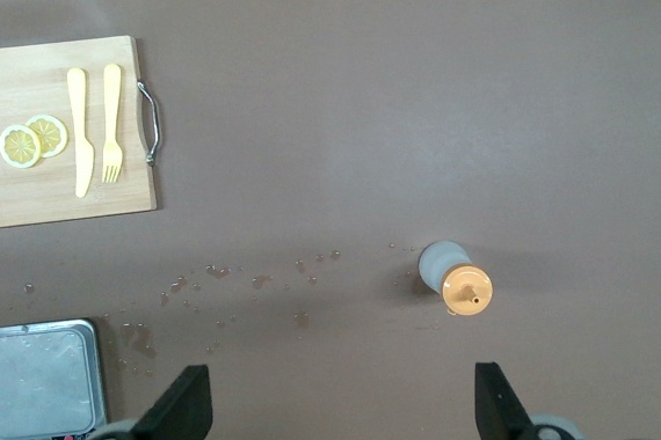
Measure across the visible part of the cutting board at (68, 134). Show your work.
Physical size ≈ 24.0 cm
Edges: (59, 43), (78, 218)
Size in pixels = √((78 - 59)² + (218 - 43)²) = 176 px
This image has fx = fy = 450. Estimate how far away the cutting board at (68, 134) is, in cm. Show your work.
Depth = focal length × physical size / size in pixels = 450 × 24.0 / 176 = 61.4 cm
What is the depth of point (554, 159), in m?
0.626
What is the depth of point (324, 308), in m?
0.633
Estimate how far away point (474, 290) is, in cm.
46.5
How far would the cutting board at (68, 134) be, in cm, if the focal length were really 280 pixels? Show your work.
Depth = focal length × physical size / size in pixels = 280 × 24.0 / 176 = 38.2 cm
